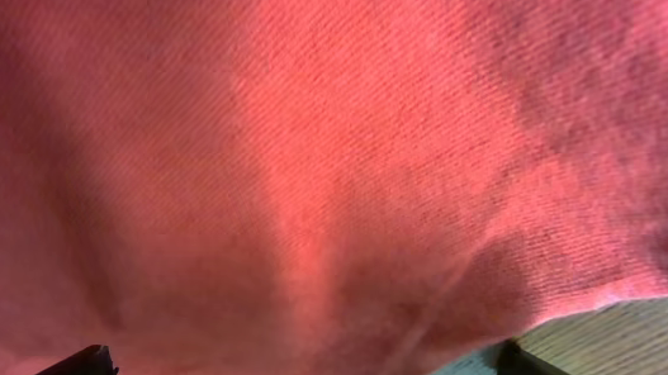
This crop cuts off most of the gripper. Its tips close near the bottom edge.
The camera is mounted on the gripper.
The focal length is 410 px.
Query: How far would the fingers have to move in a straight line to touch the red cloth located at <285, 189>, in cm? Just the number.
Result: 4
